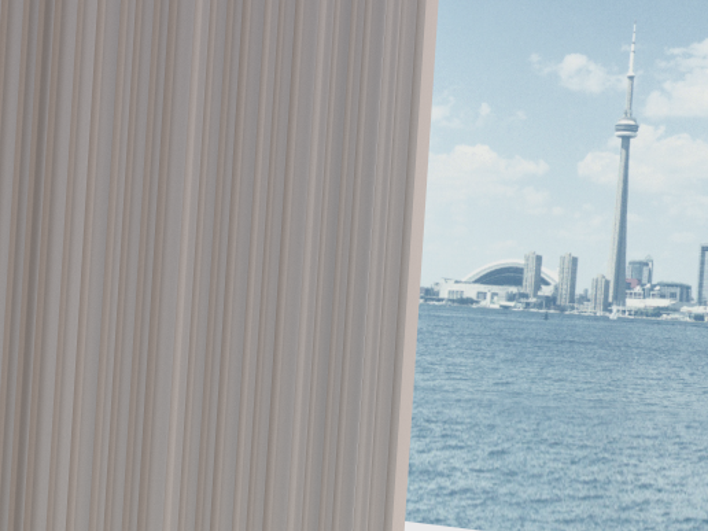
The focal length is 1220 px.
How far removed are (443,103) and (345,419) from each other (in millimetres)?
31795

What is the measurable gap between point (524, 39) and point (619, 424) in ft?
34.7

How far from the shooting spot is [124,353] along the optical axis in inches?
82.3

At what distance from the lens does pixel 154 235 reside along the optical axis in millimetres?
2114

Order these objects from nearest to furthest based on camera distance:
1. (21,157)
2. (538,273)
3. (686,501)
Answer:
(21,157) → (686,501) → (538,273)

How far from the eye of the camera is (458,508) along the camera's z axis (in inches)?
1285

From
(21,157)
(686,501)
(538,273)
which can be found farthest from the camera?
(538,273)

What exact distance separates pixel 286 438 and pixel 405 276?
351 millimetres

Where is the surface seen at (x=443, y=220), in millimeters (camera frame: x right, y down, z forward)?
(2461, -1234, 33261)

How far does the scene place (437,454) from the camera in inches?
1299

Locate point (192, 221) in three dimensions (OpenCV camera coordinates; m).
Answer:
(-0.27, -0.07, 2.11)

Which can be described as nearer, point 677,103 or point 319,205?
point 319,205

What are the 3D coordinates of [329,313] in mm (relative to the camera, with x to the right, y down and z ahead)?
(-41, 85, 2150)

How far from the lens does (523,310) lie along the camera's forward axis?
3219 centimetres

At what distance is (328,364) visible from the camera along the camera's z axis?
2118 mm

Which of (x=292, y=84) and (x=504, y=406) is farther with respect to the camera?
(x=504, y=406)

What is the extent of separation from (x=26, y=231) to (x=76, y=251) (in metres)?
0.08

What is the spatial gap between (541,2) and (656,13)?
3133 millimetres

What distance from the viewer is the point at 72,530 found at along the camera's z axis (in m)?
2.06

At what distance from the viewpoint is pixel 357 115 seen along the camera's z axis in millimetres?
2164

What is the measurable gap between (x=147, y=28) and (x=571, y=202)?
30.3 metres

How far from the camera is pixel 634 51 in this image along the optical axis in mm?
31343
